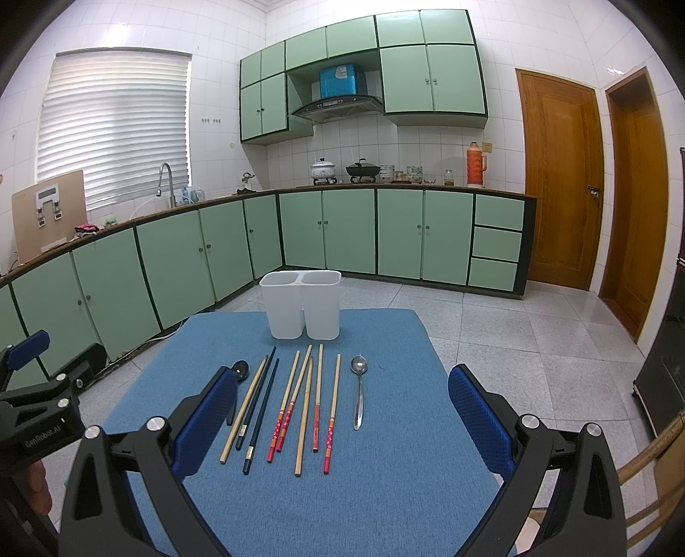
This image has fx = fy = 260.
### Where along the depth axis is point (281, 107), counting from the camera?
1.96 metres

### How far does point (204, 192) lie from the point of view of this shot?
2.05 metres

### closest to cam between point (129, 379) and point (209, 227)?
Point (129, 379)

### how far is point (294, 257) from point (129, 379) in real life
1.77 metres

